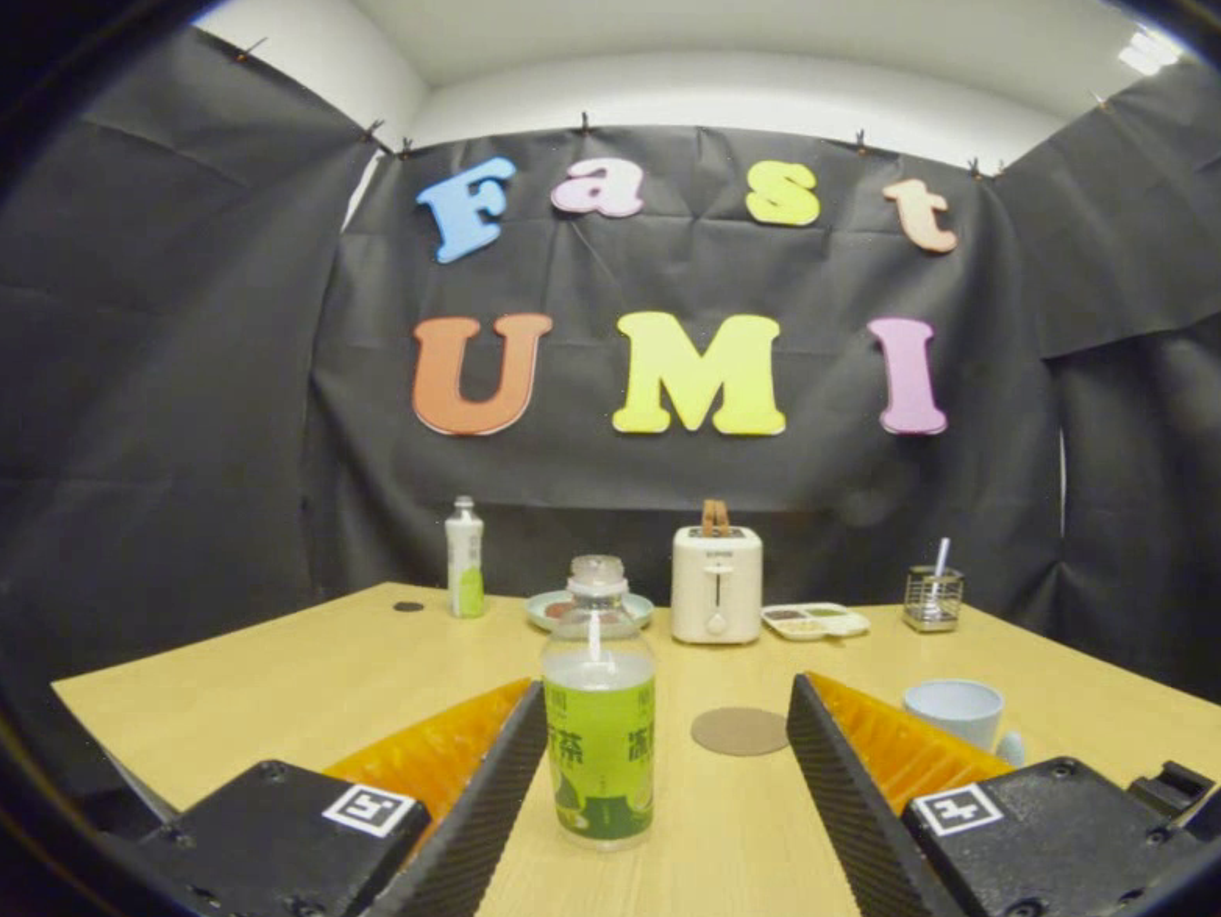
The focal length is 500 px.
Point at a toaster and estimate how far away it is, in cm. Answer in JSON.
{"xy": [715, 581], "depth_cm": 66.6}
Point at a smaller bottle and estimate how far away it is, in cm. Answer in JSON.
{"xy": [464, 558], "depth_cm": 72.0}
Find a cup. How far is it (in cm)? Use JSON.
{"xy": [956, 711], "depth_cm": 25.5}
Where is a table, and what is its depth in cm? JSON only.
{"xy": [272, 678], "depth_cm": 36.3}
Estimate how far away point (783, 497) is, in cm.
95.3
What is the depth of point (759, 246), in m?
1.014
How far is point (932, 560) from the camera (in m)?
0.947
